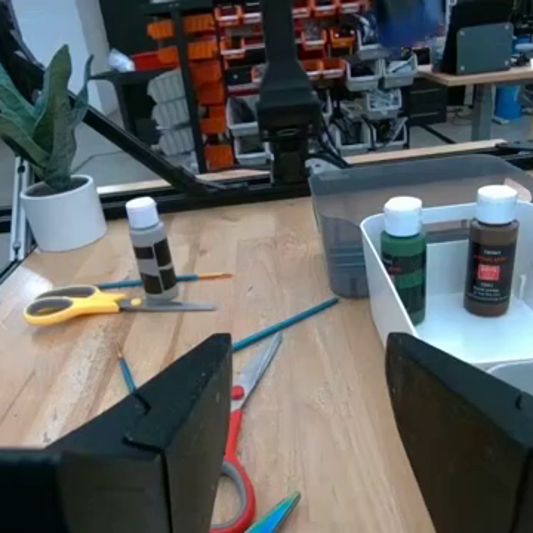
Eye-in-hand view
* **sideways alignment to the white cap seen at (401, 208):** 95 mm right
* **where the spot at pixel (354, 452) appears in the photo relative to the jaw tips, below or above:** below
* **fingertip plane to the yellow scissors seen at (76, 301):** 328 mm
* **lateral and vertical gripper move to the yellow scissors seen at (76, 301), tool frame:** 187 mm left / 138 mm down
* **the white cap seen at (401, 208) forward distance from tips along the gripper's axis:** 246 mm
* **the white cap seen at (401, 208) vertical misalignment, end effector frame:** 26 mm down
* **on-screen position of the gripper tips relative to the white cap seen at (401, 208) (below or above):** below
